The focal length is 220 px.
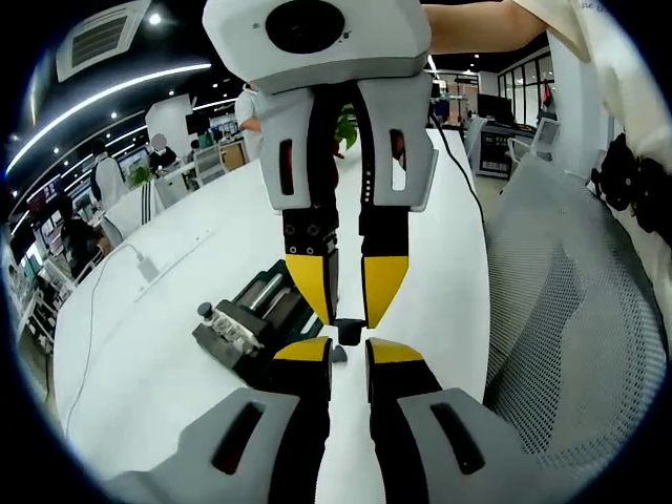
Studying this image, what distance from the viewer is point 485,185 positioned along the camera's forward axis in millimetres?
2208

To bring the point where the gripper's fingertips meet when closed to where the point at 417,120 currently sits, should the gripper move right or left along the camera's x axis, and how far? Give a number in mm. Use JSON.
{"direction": "right", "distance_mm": 28}

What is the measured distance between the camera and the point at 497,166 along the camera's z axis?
2.29 meters

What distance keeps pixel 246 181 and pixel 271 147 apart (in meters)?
0.86

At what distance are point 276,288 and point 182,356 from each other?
0.550 feet

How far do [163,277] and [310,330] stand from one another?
1.210 feet

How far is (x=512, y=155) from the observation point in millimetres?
1775

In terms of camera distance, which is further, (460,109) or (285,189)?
(460,109)

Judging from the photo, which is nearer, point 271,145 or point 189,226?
point 271,145

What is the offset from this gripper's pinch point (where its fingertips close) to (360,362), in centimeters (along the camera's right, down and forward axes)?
(1.3, 5.7, 7.8)

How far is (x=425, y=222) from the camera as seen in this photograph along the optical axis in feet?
1.27

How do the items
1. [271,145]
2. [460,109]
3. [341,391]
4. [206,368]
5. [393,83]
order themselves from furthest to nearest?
[460,109], [206,368], [341,391], [271,145], [393,83]

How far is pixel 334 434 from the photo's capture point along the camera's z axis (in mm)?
135

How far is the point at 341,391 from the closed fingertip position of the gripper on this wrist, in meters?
0.09

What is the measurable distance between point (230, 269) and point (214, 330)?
18.1cm

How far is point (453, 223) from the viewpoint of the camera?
14.70 inches

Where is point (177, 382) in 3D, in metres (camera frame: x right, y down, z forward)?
(-0.200, 0.168, 0.170)

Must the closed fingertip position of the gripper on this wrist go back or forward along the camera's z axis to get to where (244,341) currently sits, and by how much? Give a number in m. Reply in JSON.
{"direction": "forward", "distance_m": 0.064}

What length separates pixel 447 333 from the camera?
0.666 feet

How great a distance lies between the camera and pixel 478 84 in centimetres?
385.2

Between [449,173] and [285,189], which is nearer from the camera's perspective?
[285,189]

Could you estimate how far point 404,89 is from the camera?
7.6 centimetres

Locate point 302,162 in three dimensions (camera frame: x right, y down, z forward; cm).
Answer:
(-1.9, -3.8, 9.7)

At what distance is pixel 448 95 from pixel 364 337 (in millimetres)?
5758

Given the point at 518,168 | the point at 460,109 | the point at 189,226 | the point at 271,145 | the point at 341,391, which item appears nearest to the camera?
the point at 271,145

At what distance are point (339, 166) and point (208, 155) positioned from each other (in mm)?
2701

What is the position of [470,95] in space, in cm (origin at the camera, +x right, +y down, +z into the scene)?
(317.7, -372.1, 396.3)
